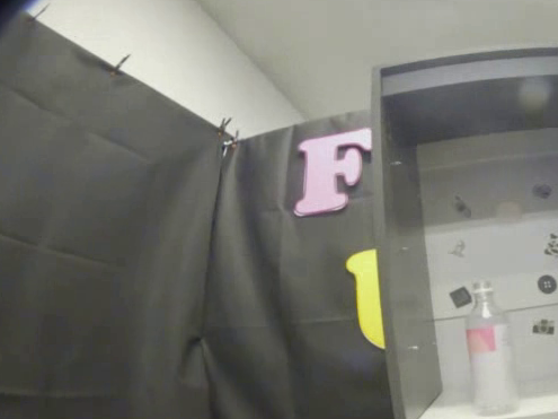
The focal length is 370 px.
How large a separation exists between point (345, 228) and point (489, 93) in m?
0.704

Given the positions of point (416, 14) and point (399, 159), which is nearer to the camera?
point (399, 159)

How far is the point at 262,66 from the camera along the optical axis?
2.794 meters

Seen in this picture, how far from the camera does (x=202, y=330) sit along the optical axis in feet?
4.135

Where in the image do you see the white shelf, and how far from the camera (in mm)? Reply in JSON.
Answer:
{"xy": [555, 406], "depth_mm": 291}

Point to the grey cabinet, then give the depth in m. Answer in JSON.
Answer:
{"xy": [409, 308], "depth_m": 0.488}

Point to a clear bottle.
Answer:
[490,351]

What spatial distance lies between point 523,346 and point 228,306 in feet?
3.225

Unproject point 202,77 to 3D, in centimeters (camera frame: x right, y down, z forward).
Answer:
(-58.1, -93.4, 215.8)

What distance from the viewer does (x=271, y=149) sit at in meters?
1.537

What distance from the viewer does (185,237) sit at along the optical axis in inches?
53.70

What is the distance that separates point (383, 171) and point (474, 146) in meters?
0.384

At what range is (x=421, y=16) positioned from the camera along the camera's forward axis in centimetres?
202.2

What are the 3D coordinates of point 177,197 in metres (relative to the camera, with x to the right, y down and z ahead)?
(-0.410, -0.066, 1.392)

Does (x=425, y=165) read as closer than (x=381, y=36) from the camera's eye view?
Yes

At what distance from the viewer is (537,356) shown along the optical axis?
0.486m

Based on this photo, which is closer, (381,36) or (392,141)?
(392,141)

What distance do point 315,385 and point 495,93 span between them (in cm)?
99.2

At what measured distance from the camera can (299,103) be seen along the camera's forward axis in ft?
10.409

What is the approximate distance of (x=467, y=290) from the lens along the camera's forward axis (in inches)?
24.48
